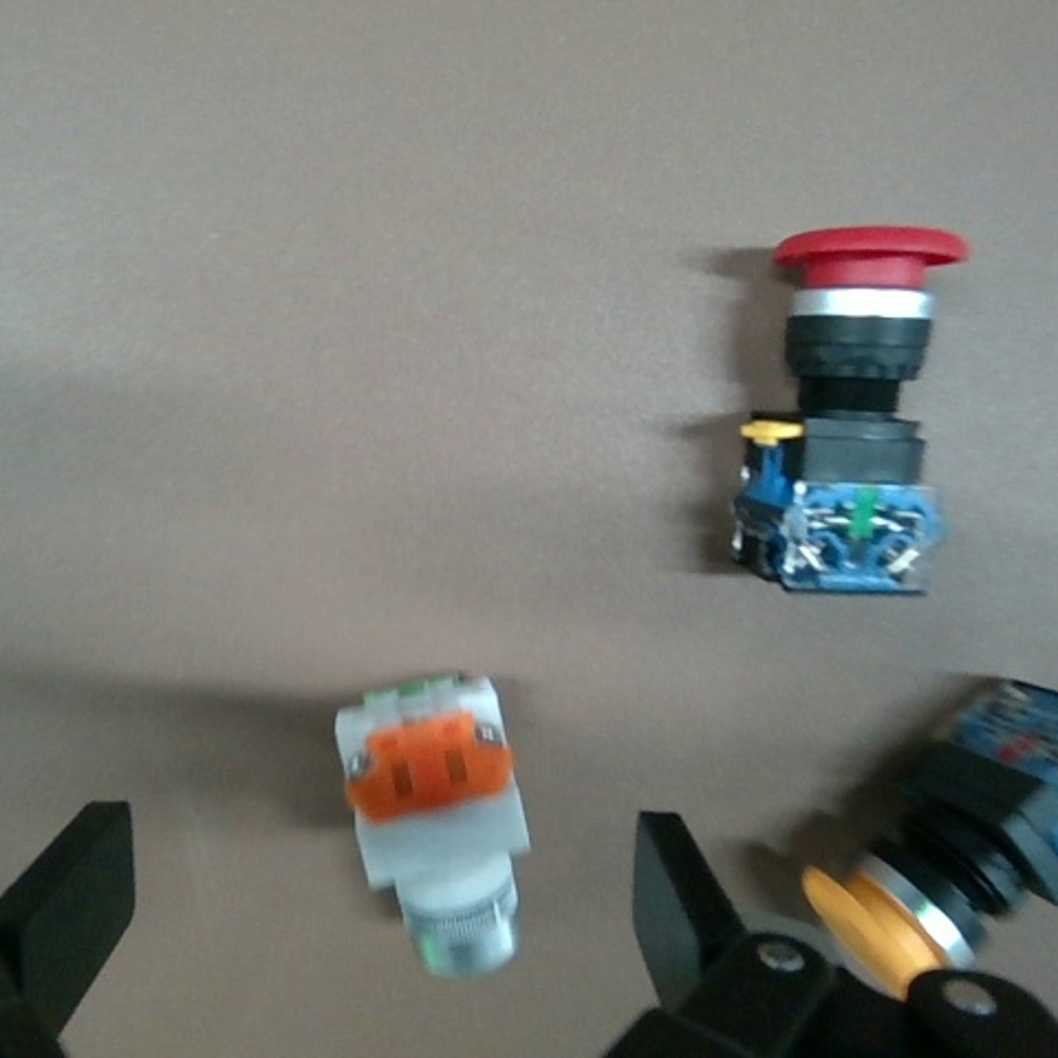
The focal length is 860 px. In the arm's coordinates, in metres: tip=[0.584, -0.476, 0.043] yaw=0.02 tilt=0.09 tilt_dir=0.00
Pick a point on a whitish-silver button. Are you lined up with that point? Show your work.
Whitish-silver button: pixel (435, 814)
Where the gripper would land: (382, 819)
Offset right in the image ~ 0.011 m
Offset up in the image ~ 0.001 m
Image right, in the arm's axes = (cos(yaw), sin(yaw)) = (cos(0.02), sin(0.02)) = (1.000, 0.020)
Image up, in the arm's axes = (-sin(yaw), cos(yaw)) = (-0.020, 1.000)
Move = offset right * image right + offset up * image up = 0.011 * (1.000, 0.020) + 0.001 * (-0.020, 1.000) = (0.011, 0.001) m
New position = tip + move = (0.584, -0.476) + (0.011, 0.001) = (0.595, -0.475) m
Distance to move = sqrt(0.011**2 + 0.001**2) = 0.011 m
Lined up (within 0.02 m)? 0.011 < 0.02, so yes
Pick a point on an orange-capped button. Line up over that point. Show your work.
Orange-capped button: pixel (964, 871)
Where the gripper would land: (382, 819)
Offset right in the image ~ 0.133 m
Offset up in the image ~ -0.020 m
Image right, in the arm's axes = (cos(yaw), sin(yaw)) = (cos(0.02), sin(0.02)) = (1.000, 0.020)
Image up, in the arm's axes = (-sin(yaw), cos(yaw)) = (-0.020, 1.000)
Move = offset right * image right + offset up * image up = 0.133 * (1.000, 0.020) + (-0.020) * (-0.020, 1.000) = (0.133, -0.017) m
New position = tip + move = (0.584, -0.476) + (0.133, -0.017) = (0.717, -0.493) m
Distance to move = sqrt(0.133**2 + (-0.017)**2) = 0.134 m
Already lined up (within 0.02 m)? 0.134 >= 0.02, so no
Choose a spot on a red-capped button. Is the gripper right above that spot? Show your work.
Red-capped button: pixel (845, 417)
Where the gripper would land: (382, 819)
Offset right in the image ~ 0.101 m
Offset up in the image ~ 0.085 m
Image right, in the arm's axes = (cos(yaw), sin(yaw)) = (cos(0.02), sin(0.02)) = (1.000, 0.020)
Image up, in the arm's axes = (-sin(yaw), cos(yaw)) = (-0.020, 1.000)
Move = offset right * image right + offset up * image up = 0.101 * (1.000, 0.020) + 0.085 * (-0.020, 1.000) = (0.099, 0.087) m
New position = tip + move = (0.584, -0.476) + (0.099, 0.087) = (0.683, -0.389) m
Distance to move = sqrt(0.099**2 + 0.087**2) = 0.132 m
Lined up (within 0.02 m)? 0.132 >= 0.02, so no
